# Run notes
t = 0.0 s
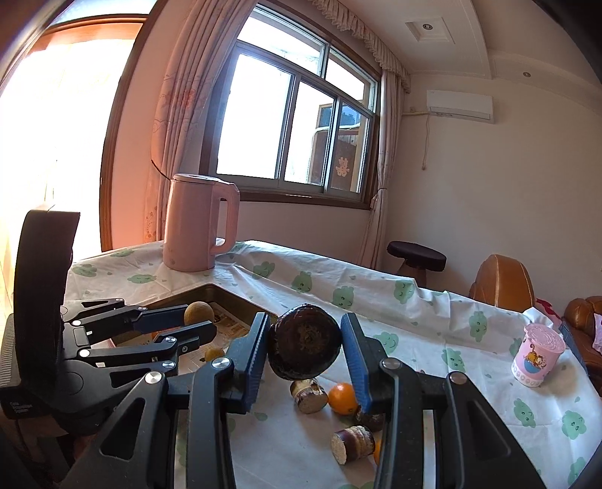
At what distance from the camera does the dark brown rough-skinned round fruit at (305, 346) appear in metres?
0.11
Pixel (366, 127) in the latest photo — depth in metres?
2.09
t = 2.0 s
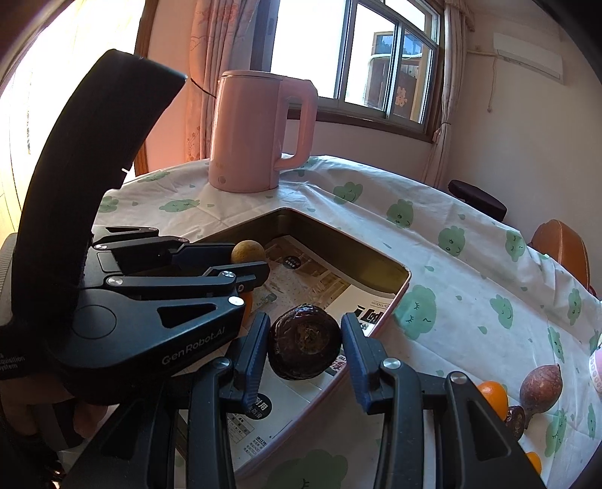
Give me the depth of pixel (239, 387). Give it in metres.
0.07
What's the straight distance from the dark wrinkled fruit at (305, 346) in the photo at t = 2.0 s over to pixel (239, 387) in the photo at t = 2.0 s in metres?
0.04
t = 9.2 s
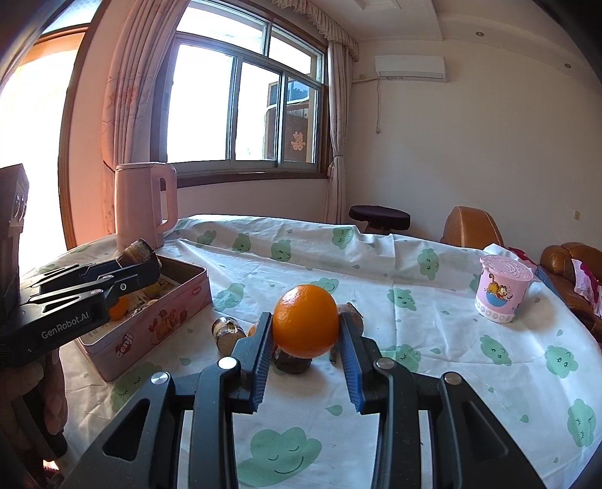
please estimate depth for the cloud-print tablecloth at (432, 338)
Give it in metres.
0.24
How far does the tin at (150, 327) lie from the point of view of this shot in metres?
0.20
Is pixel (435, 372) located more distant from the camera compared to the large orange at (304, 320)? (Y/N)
Y
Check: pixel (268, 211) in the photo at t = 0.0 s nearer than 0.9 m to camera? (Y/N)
N
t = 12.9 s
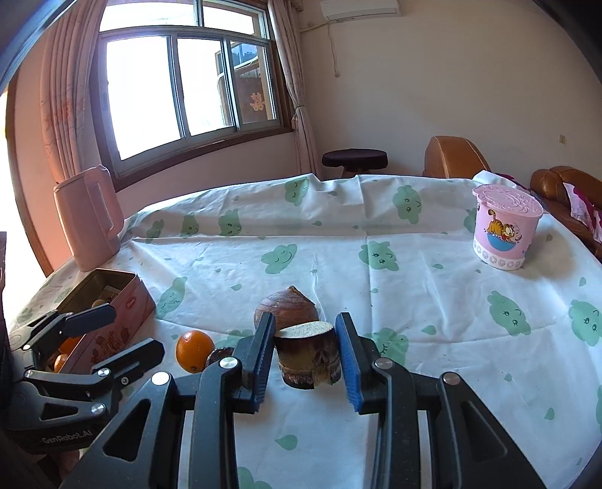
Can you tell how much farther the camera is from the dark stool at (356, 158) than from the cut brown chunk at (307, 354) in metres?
1.65
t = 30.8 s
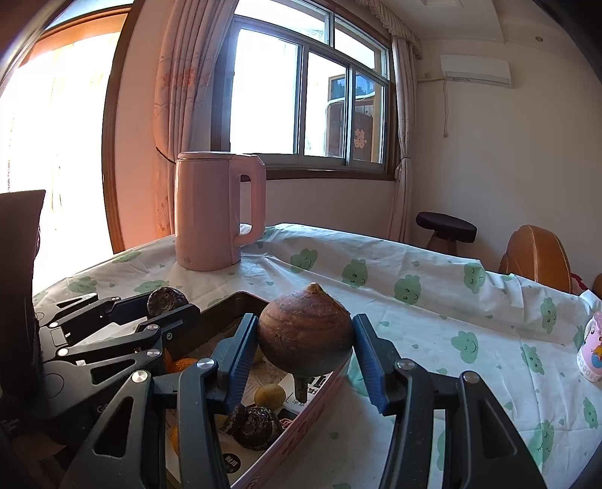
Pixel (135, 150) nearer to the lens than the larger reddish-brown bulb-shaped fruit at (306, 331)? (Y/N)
N
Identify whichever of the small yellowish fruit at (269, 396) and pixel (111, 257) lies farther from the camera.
pixel (111, 257)
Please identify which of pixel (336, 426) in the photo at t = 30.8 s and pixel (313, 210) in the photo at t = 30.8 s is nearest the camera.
pixel (336, 426) in the photo at t = 30.8 s
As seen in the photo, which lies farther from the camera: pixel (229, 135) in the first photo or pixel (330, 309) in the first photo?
pixel (229, 135) in the first photo
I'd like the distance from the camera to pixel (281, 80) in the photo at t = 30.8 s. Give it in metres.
1.14
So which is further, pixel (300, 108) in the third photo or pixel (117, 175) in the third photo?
pixel (300, 108) in the third photo
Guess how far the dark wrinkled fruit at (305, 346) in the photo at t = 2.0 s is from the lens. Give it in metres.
0.11
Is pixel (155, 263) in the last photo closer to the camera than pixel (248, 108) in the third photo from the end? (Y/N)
Y
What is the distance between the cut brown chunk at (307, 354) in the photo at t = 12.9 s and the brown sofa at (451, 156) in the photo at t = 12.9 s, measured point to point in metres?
1.27
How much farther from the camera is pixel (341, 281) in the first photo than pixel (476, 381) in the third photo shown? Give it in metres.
0.29
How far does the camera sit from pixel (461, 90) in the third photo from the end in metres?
1.46
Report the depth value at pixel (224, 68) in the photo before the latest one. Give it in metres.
1.30
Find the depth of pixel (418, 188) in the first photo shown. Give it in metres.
2.23
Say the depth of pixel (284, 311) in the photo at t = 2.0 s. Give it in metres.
0.19
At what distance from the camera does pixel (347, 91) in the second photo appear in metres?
1.20
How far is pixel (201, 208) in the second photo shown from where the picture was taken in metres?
0.31
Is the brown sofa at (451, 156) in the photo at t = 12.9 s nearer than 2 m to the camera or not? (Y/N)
Y
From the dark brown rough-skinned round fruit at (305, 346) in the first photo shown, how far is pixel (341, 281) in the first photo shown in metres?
0.36
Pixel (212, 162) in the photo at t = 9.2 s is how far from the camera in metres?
1.35
